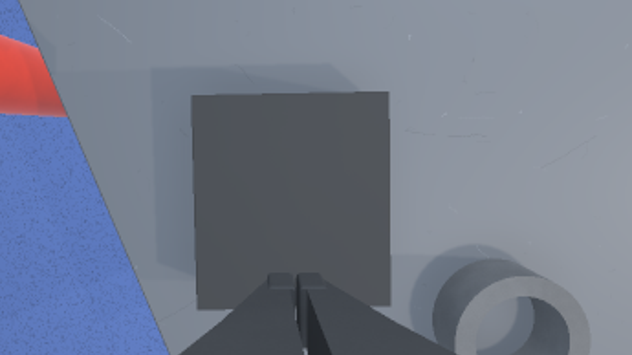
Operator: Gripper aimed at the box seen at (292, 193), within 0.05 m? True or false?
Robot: True.
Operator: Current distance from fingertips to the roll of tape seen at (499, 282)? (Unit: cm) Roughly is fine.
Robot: 28
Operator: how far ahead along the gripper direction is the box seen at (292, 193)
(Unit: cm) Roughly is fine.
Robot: 19
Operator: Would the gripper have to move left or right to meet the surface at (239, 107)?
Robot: left
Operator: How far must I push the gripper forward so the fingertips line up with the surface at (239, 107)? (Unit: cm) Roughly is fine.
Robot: 19
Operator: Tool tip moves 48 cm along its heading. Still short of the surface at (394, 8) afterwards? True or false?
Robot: False.
